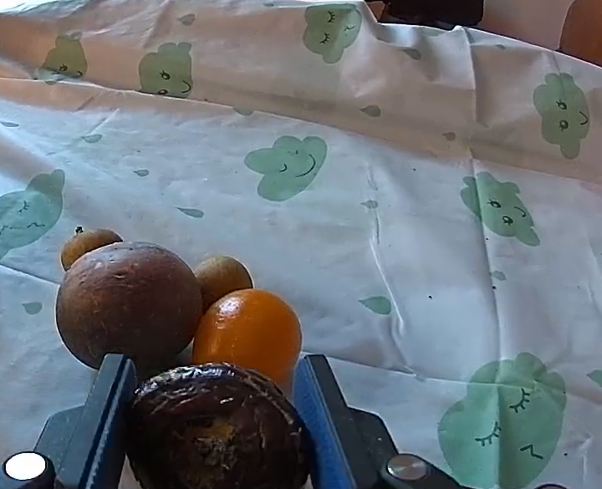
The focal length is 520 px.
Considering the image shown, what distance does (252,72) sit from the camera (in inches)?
13.23

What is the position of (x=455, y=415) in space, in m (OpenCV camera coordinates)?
(0.056, 0.059, 0.168)

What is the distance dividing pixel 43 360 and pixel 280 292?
0.318 feet

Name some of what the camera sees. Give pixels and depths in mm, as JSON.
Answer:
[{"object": "dark wrinkled round fruit", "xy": [216, 449], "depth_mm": 93}]

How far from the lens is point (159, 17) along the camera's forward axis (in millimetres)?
356

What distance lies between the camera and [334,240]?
0.238 m

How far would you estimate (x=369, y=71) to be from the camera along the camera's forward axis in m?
0.327

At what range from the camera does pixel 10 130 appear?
286 mm

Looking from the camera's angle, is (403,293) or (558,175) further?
(558,175)

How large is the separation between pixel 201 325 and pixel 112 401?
0.067 metres

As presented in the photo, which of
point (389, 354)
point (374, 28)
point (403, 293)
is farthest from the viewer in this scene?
point (374, 28)

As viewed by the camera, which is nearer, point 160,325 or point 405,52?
point 160,325

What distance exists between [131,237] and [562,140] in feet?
0.910

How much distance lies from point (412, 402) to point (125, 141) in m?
0.223

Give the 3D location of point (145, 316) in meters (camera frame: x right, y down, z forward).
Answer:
(-0.045, 0.022, 0.146)

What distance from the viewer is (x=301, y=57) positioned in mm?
339

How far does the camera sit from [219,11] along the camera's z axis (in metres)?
0.355

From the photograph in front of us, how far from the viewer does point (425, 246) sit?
238 mm
